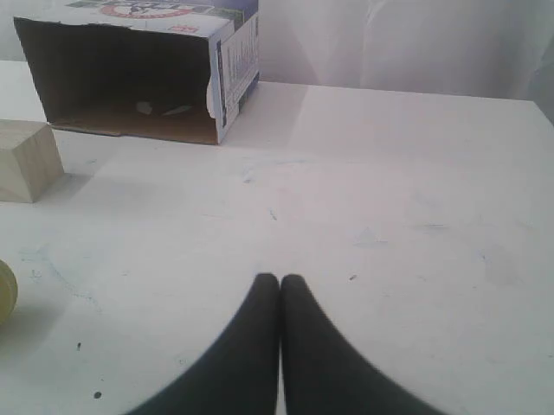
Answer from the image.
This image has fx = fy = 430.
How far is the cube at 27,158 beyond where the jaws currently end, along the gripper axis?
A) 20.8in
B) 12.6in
B)

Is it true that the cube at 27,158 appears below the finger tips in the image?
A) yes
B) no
B)

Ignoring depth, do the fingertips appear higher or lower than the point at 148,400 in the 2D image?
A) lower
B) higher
B)

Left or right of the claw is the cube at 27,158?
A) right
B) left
B)

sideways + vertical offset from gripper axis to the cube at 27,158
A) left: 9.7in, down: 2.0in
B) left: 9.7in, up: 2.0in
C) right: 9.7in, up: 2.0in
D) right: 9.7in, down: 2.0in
A)

